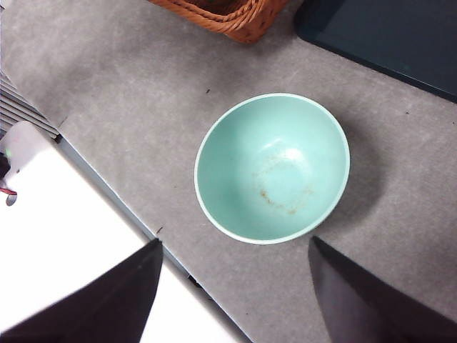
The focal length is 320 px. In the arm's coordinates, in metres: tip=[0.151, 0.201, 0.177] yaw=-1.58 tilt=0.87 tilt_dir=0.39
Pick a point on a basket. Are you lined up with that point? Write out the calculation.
Basket: pixel (241, 19)
Going straight down, the gripper lands at: (315, 281)
Gap right in the image ≈ -0.032 m
Gap up in the image ≈ 0.218 m
Image right, in the arm's axes = (cos(yaw), sin(yaw)) = (cos(-1.58), sin(-1.58)) = (-0.009, -1.000)
Image up, in the arm's axes = (-sin(yaw), cos(yaw)) = (1.000, -0.009)
Move = gap right × image right + gap up × image up = -0.032 × (-0.009, -1.000) + 0.218 × (1.000, -0.009) = (0.218, 0.030) m
Goal = tip + move = (0.151, 0.201) + (0.218, 0.030) = (0.369, 0.231) m
Length of the move = √(0.218² + 0.030²) = 0.220 m
Lined up (within 0.02 m)? 0.220 ≥ 0.02, so no
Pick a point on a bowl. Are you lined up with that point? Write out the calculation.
Bowl: pixel (272, 173)
Going straight down, the gripper lands at: (315, 281)
Gap right in the image ≈ -0.029 m
Gap up in the image ≈ 0.095 m
Image right, in the arm's axes = (cos(yaw), sin(yaw)) = (cos(-1.58), sin(-1.58)) = (-0.009, -1.000)
Image up, in the arm's axes = (-sin(yaw), cos(yaw)) = (1.000, -0.009)
Move = gap right × image right + gap up × image up = -0.029 × (-0.009, -1.000) + 0.095 × (1.000, -0.009) = (0.095, 0.028) m
Goal = tip + move = (0.151, 0.201) + (0.095, 0.028) = (0.246, 0.229) m
Length of the move = √(0.095² + 0.028²) = 0.099 m
Lined up (within 0.02 m)? 0.099 ≥ 0.02, so no
